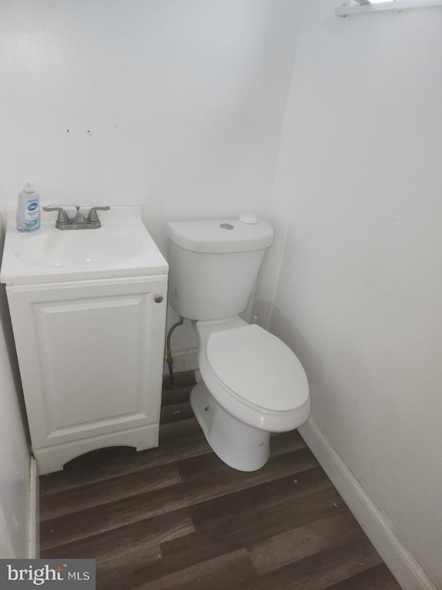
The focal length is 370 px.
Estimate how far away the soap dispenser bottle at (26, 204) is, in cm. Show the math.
Edges: (28, 182), (28, 232)
Actual size ≈ 16.4 cm
Size in pixels = 232 - 182 = 50 px
Depth = focal length × actual size / size in pixels = 370 × 16.4 / 50 = 121.4 cm
